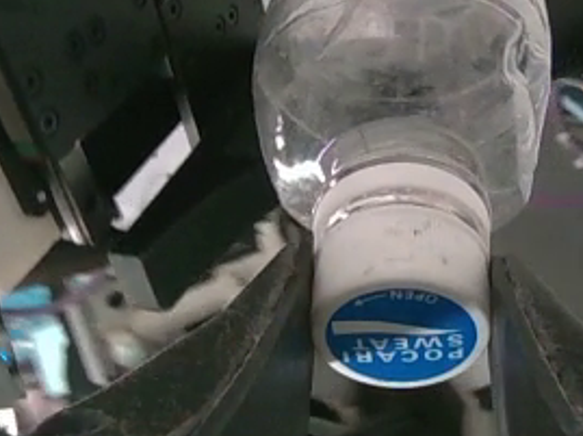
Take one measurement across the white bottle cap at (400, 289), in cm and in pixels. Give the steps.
Actual size ≈ 3.7 cm
Endpoints: (400, 163), (400, 387)
Size in the image = 387 - 163 = 224 px
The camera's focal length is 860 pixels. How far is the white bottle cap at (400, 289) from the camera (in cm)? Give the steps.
Depth = focal length * actual size / size in the image = 860 * 3.7 / 224 = 14.2 cm
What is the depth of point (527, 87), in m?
0.171
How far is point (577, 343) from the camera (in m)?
0.098
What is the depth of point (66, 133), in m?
0.187
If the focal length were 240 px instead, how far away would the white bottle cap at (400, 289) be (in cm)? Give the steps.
Depth = focal length * actual size / size in the image = 240 * 3.7 / 224 = 4.0 cm
